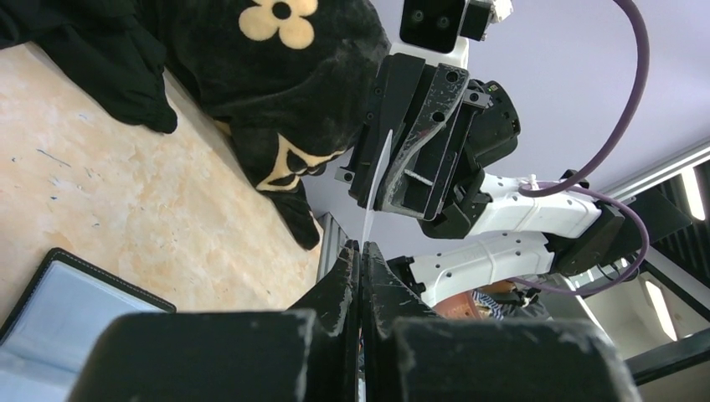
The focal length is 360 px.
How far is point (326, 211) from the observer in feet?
2.733

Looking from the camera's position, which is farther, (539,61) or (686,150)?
(686,150)

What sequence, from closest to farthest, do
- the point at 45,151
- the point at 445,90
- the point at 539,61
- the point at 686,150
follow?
the point at 445,90
the point at 45,151
the point at 539,61
the point at 686,150

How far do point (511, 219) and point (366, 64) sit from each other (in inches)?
12.02

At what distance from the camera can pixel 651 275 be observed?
13.014 ft

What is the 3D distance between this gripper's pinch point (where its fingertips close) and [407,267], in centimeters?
36.9

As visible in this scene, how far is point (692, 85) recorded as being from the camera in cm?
68.8

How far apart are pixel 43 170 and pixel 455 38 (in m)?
0.322

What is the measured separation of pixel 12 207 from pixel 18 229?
0.017 meters

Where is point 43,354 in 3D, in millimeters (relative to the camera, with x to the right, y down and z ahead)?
(-184, 89, 207)

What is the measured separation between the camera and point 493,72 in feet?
2.214

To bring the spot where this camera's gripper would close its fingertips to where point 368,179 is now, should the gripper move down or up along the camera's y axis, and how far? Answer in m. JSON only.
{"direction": "up", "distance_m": 0.031}

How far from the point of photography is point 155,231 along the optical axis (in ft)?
1.121

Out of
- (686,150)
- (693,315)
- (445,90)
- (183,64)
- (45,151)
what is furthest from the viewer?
(693,315)

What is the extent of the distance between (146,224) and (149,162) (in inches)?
3.23

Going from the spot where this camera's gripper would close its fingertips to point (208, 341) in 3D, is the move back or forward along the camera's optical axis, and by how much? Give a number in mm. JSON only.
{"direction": "back", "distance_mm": 118}

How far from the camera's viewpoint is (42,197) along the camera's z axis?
0.262 meters

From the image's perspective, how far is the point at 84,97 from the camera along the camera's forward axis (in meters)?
0.346

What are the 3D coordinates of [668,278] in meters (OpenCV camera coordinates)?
(3.292, 0.828, 3.823)

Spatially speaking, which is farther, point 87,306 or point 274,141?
point 274,141

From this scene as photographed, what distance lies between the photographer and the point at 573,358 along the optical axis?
30 millimetres

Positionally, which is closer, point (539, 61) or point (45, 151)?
point (45, 151)

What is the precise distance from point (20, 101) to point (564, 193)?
0.545 meters

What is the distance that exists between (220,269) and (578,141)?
0.723 metres

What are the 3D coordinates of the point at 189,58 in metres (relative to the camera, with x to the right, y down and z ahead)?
(-0.230, -0.192, 0.481)

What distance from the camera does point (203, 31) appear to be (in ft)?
1.520

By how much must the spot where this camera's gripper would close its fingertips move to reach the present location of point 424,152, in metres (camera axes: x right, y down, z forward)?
(0.042, -0.051, 0.091)
